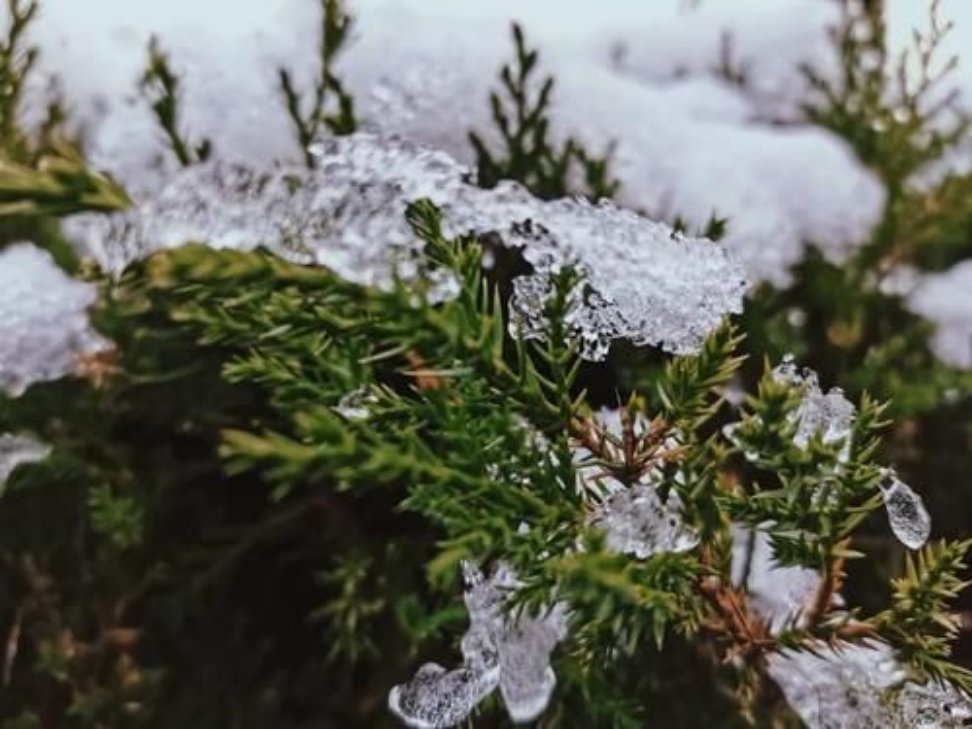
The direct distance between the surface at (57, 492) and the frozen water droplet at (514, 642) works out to 17.6 centimeters.
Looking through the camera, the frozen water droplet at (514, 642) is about 35.7 centimeters away.
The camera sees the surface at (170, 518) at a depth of 50.5 centimeters.
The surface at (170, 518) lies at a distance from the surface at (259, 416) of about 3.5 centimeters.
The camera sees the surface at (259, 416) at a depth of 51.2 centimeters.
